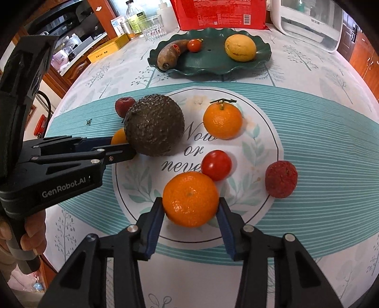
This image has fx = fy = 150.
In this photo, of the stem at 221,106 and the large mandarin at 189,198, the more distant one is the stem.
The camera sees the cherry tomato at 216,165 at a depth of five inches.
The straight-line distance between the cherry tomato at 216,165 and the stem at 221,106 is two inches.
